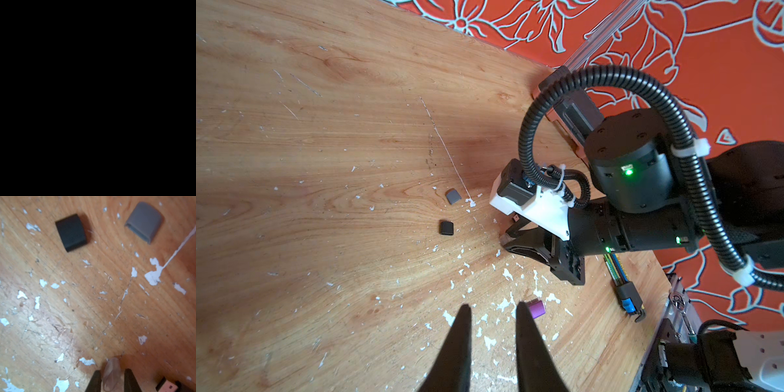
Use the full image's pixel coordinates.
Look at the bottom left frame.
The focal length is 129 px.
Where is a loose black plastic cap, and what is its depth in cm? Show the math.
Location: (71, 232)
Edge pixels: (60, 237), (83, 228)
Apparent size = √((83 - 60)² + (237 - 228)²) = 25 px
Actual size ≈ 1.5 cm
Depth = focal length · actual size / apparent size = 129 · 1.5 / 25 = 7.7 cm
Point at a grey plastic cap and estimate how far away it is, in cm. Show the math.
Location: (144, 221)
Edge pixels: (131, 213), (158, 230)
Apparent size = √((158 - 131)² + (230 - 213)²) = 32 px
Actual size ≈ 1.9 cm
Depth = focal length · actual size / apparent size = 129 · 1.9 / 32 = 7.7 cm
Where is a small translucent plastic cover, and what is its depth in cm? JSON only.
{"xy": [111, 378], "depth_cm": 9.7}
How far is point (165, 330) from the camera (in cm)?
9.7
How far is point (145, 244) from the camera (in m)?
0.09
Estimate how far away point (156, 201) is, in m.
0.08
